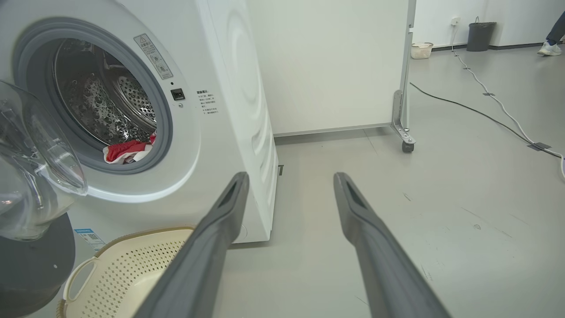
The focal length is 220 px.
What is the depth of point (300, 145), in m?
1.21
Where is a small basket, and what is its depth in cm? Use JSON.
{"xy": [420, 52], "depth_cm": 245.5}
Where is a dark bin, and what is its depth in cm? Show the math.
Pixel: (481, 30)
Endpoints: (479, 50), (482, 22)
Size in pixels = √((482 - 479)² + (50 - 22)²) = 28 px
Physical size ≈ 27.7 cm
Distance = focal length × physical size / size in pixels = 220 × 27.7 / 28 = 217.6 cm
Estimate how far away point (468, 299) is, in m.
0.47
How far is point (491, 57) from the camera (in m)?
2.10
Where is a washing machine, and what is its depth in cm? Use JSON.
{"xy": [138, 67], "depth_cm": 40.1}
